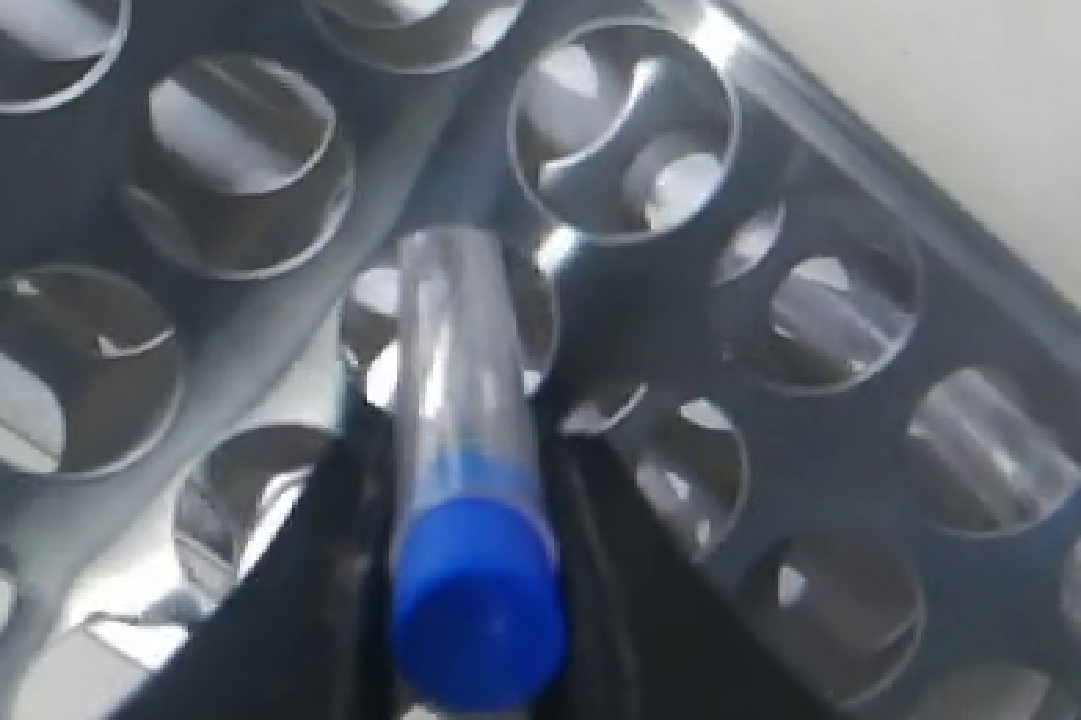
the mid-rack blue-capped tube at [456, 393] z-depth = 12 cm
